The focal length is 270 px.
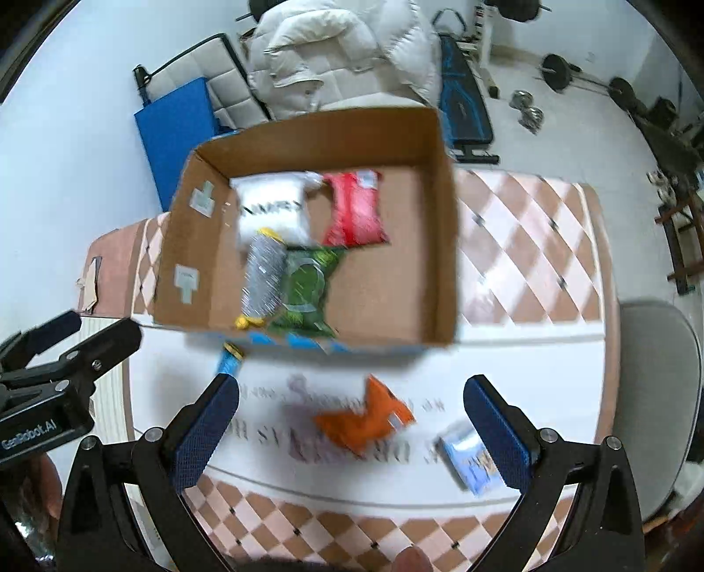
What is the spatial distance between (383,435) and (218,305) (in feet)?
0.917

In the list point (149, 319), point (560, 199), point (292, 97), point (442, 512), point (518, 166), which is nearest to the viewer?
point (442, 512)

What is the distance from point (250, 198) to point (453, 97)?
1219mm

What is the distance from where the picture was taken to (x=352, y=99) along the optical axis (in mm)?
729

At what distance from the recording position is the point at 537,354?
0.269m

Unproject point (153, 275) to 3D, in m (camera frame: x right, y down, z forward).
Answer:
(-0.367, -0.043, 0.411)

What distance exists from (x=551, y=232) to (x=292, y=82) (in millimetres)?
766

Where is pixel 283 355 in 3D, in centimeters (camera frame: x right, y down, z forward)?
(-8.5, 7.3, 33.4)

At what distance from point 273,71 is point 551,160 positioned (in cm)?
129.0

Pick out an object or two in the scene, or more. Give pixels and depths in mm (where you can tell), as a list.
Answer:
- pink-and-white checked cloth [528,255]: 290 mm
- orange packet [365,418]: 265 mm
- white mat [528,374]: 268 mm
- grey chair [655,374]
- cardboard box [444,246]
- green packet [308,286]: 285 mm

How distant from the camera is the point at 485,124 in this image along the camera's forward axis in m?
0.941

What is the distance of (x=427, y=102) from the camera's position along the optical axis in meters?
0.674

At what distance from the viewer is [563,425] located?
0.796 ft

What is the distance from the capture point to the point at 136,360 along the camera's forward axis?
15.50 inches

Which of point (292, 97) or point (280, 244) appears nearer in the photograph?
point (280, 244)

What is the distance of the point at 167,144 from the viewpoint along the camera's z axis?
2.123 ft

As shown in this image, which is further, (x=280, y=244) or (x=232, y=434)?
(x=232, y=434)

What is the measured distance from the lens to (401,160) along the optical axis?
0.323 metres
